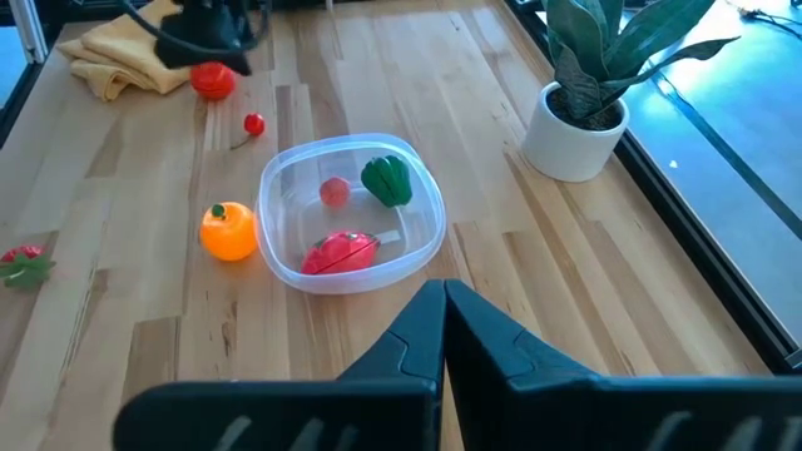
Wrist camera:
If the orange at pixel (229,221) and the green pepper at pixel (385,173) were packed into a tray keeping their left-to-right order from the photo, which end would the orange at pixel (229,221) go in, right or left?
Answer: Left.
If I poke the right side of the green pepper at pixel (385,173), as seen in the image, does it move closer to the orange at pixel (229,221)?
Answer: Yes.
